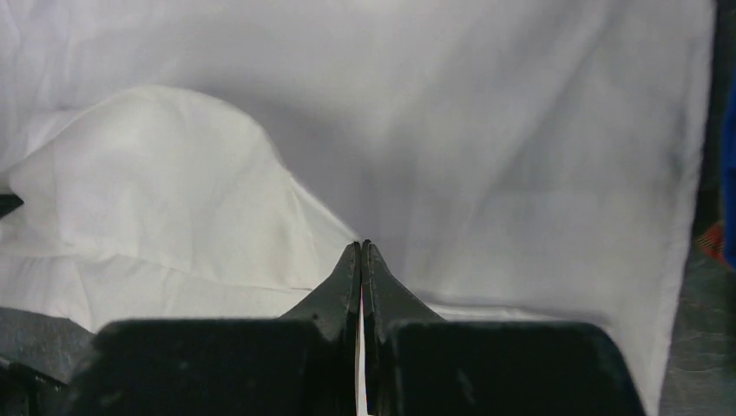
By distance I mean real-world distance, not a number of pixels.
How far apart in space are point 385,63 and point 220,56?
130 mm

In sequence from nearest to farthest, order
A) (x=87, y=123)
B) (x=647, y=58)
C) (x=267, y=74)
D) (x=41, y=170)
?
(x=647, y=58) < (x=267, y=74) < (x=87, y=123) < (x=41, y=170)

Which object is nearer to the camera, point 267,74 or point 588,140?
point 588,140

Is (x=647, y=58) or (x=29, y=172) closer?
(x=647, y=58)

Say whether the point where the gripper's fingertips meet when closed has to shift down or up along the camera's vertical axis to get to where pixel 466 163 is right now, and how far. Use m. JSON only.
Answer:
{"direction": "up", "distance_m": 0.043}

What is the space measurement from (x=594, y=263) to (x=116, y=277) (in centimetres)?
36.8

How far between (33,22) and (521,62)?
1.414 ft

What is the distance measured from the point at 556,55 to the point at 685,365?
0.554 feet

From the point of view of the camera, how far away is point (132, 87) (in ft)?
1.022

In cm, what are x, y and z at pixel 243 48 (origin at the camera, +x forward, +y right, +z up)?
(26.7, -8.8, 11.6)

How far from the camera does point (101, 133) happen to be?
0.306m

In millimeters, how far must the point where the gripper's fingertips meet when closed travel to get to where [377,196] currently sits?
91

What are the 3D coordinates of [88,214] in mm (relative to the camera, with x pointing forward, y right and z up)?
(330, -246, -5)

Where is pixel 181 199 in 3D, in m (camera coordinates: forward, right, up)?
(0.284, -0.140, 0.007)

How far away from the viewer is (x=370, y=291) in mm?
96

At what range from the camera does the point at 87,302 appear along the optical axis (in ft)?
1.143

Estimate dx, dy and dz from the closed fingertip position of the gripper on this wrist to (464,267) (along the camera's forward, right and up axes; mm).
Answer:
(70, 59, -17)

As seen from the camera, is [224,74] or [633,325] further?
[224,74]

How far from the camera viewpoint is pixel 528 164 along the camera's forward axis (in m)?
0.203

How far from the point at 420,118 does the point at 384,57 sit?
44 millimetres

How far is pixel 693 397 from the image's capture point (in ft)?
0.609

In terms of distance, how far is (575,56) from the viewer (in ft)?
0.626

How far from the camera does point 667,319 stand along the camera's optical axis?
0.186 meters

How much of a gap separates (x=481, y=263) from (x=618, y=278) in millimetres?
68

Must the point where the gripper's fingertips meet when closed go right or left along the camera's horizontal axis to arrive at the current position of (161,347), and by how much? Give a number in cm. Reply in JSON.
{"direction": "left", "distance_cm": 1.6}

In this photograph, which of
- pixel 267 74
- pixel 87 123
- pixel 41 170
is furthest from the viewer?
pixel 41 170

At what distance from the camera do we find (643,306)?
18.9 centimetres
